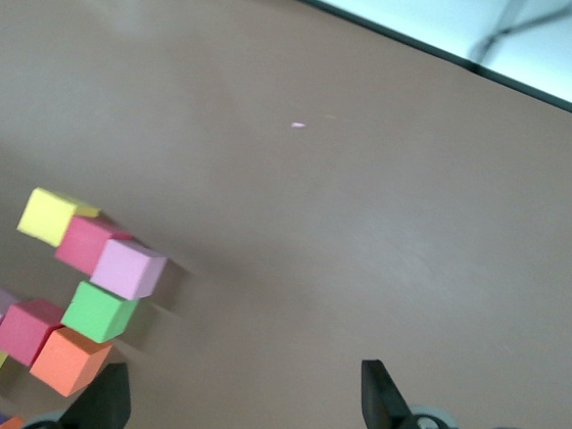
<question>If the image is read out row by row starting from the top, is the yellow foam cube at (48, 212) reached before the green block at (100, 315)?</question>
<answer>yes</answer>
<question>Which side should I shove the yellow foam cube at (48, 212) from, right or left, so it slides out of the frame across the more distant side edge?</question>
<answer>left</answer>
